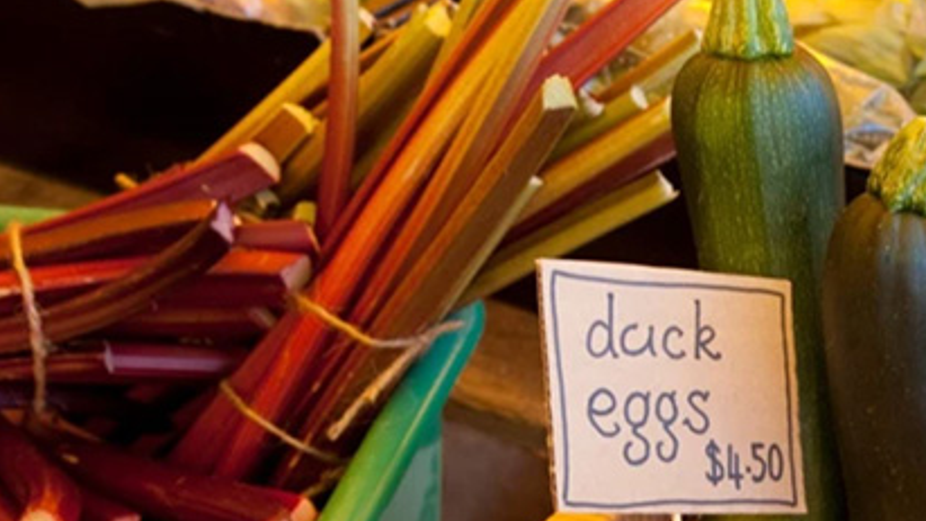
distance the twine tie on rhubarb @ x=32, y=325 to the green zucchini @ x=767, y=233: 0.29 m
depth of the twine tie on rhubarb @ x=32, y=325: 0.96 m
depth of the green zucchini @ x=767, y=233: 0.87 m
